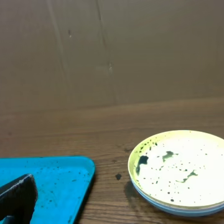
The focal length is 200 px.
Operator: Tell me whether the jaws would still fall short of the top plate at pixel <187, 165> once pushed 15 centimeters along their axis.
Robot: yes
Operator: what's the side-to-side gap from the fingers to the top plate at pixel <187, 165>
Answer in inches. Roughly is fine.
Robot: right by 4 inches
